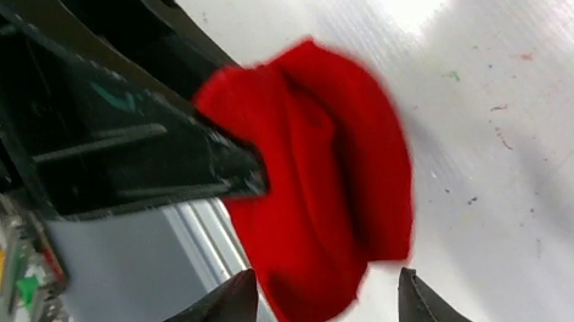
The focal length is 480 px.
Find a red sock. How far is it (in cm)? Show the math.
Position in the image: (335, 213)
Edge pixels: (277, 58), (356, 295)
Size in pixels = √((356 - 277)² + (295 - 58)²) = 250 px
Real size ≈ 7.3 cm
Depth = focal length × real size / size in pixels = 480 × 7.3 / 250 = 14.0 cm
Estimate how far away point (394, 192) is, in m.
0.137
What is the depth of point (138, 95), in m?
0.145
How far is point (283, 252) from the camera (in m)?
0.142
